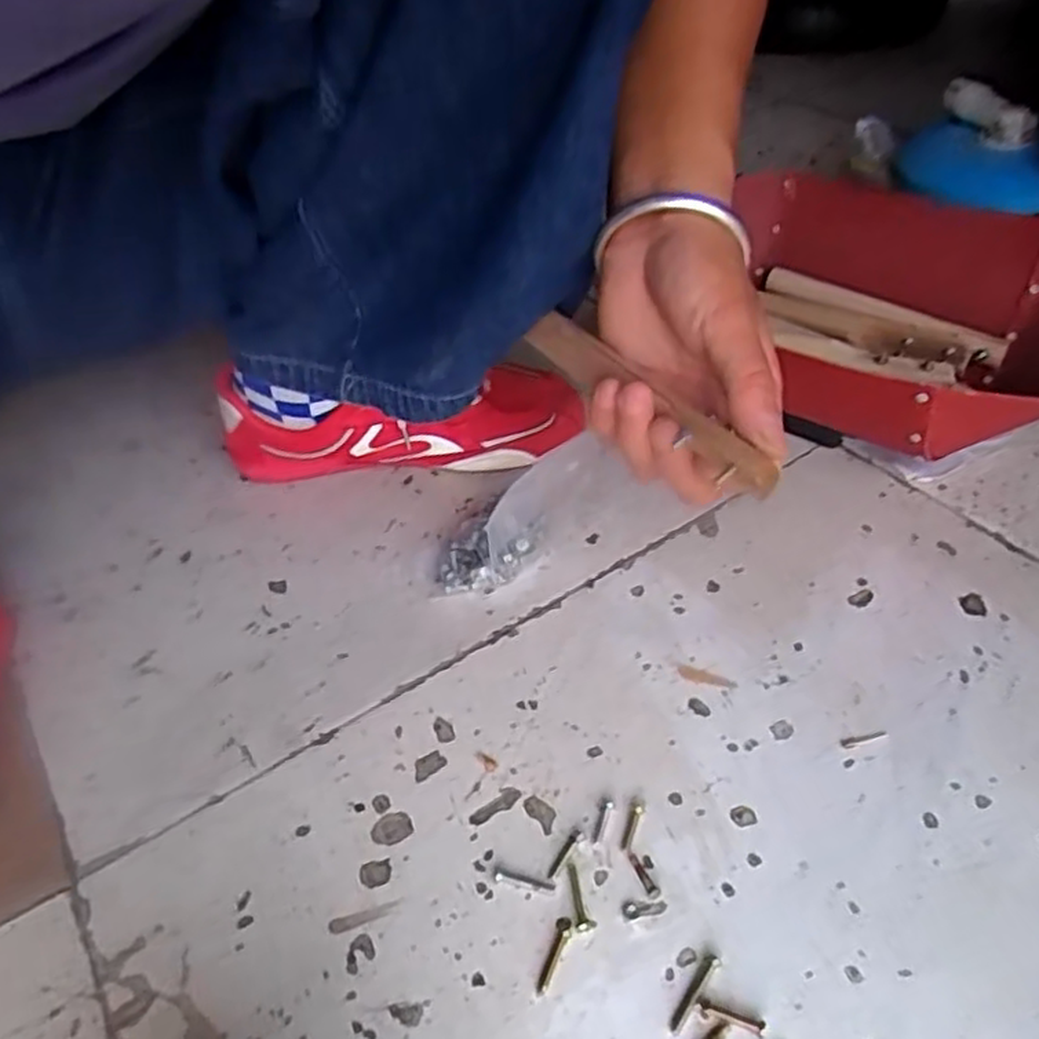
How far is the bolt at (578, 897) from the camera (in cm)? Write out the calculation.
Endpoints: (567, 864), (590, 931)
Actual size ≈ 3.0 cm
Size in the image = √((590 - 567)² + (931 - 864)²) = 71 px
Focal length ≈ 830 px
Depth = focal length · actual size / size in the image = 830 · 3.0 / 71 = 35.1 cm
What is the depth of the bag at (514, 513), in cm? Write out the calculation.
Endpoints: (442, 592), (594, 456)
Actual size ≈ 12.4 cm
Size in the image = √((594 - 442)² + (592 - 456)²) = 204 px
Depth = focal length · actual size / size in the image = 830 · 12.4 / 204 = 50.5 cm
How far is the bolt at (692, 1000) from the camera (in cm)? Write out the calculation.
Endpoints: (715, 955), (671, 1034)
Actual size ≈ 3.5 cm
Size in the image = √((715 - 671)² + (1034 - 955)²) = 90 px
Depth = focal length · actual size / size in the image = 830 · 3.5 / 90 = 32.3 cm
